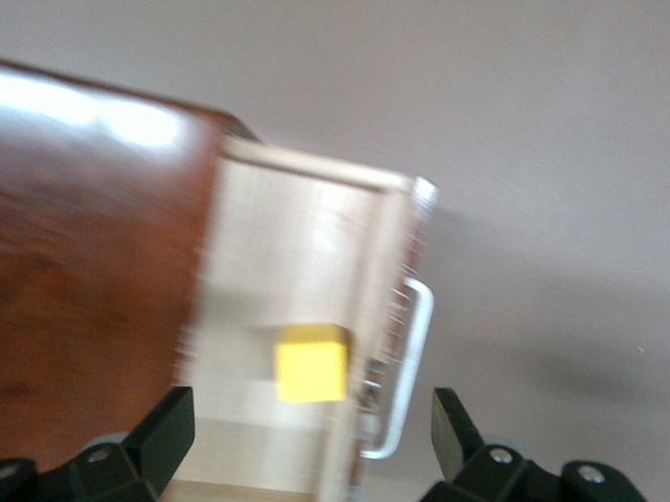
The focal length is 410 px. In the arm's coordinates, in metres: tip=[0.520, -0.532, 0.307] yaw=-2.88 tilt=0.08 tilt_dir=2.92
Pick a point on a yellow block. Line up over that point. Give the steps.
Yellow block: pixel (310, 350)
Spot straight below the gripper: (311, 307)
Gap right in the image ≈ -0.002 m
Gap up in the image ≈ -0.025 m
Image right, in the arm's axes = (cos(yaw), sin(yaw)) = (cos(-2.88), sin(-2.88)) = (-0.966, -0.259)
Image up, in the arm's axes = (-sin(yaw), cos(yaw)) = (0.259, -0.966)
Move = gap right × image right + gap up × image up = -0.002 × (-0.966, -0.259) + (-0.025) × (0.259, -0.966) = (-0.005, 0.025) m
Goal = tip + move = (0.520, -0.532) + (-0.005, 0.025) = (0.515, -0.507) m
Distance to move = √((-0.005)² + 0.025²) = 0.025 m
Already lined up (within 0.02 m)? 0.025 ≥ 0.02, so no
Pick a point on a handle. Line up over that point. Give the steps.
Handle: pixel (424, 302)
Spot straight below the gripper: (311, 307)
Gap right in the image ≈ 0.136 m
Gap up in the image ≈ -0.038 m
Image right, in the arm's axes = (cos(yaw), sin(yaw)) = (cos(-2.88), sin(-2.88)) = (-0.966, -0.259)
Image up, in the arm's axes = (-sin(yaw), cos(yaw)) = (0.259, -0.966)
Move = gap right × image right + gap up × image up = 0.136 × (-0.966, -0.259) + (-0.038) × (0.259, -0.966) = (-0.141, 0.001) m
Goal = tip + move = (0.520, -0.532) + (-0.141, 0.001) = (0.379, -0.531) m
Distance to move = √((-0.141)² + 0.001²) = 0.141 m
Already lined up (within 0.02 m)? 0.141 ≥ 0.02, so no
